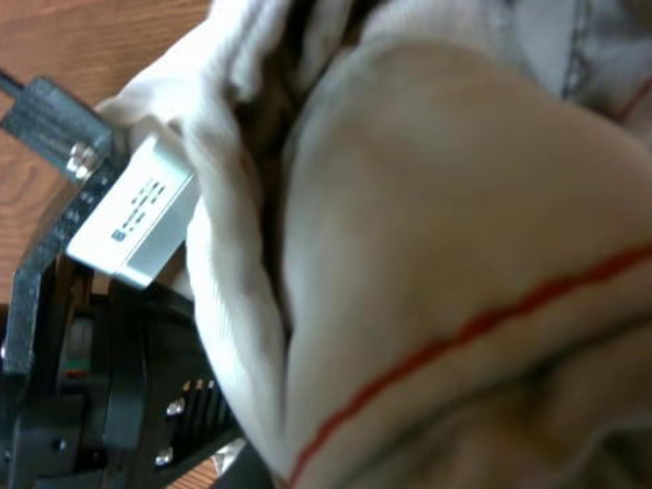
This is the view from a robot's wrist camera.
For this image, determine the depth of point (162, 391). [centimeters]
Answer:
14.3 centimeters
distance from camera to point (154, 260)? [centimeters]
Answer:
12.5 centimeters
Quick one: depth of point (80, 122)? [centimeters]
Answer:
10.9 centimeters
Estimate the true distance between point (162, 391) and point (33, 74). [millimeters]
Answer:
239 millimeters
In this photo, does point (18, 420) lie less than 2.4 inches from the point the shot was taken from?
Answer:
no
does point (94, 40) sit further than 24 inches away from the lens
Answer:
no
